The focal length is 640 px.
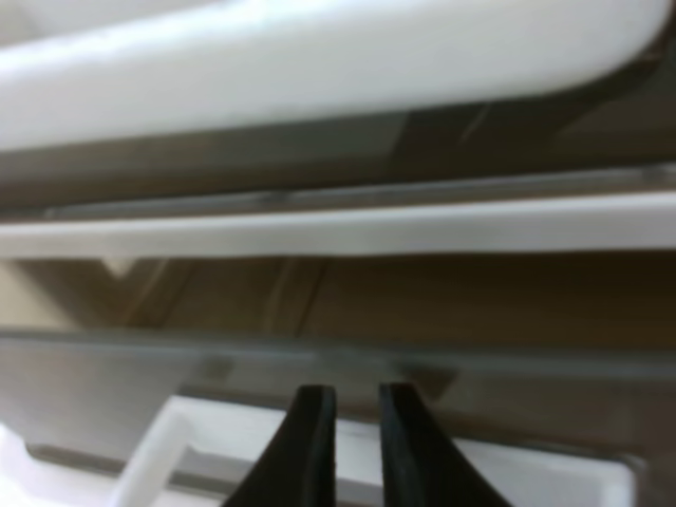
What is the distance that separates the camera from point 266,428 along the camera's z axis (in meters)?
0.16

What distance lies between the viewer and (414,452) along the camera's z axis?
0.09 meters

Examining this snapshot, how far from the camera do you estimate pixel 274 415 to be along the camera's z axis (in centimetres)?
15.3

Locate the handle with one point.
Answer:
[201, 433]

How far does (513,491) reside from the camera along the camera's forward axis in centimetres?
13.2

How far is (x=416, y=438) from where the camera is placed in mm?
94
